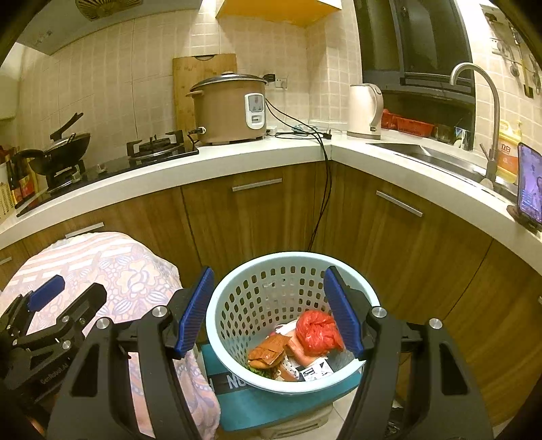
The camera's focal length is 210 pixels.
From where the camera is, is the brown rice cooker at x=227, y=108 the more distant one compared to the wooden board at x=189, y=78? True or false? false
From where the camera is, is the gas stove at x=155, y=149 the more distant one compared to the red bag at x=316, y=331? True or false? true
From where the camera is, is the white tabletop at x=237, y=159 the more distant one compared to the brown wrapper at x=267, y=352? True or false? true
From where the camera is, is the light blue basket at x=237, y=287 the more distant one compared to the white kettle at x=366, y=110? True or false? false
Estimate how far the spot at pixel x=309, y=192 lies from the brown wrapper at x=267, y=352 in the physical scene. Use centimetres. 47 cm
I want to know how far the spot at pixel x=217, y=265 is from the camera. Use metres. 0.62 m
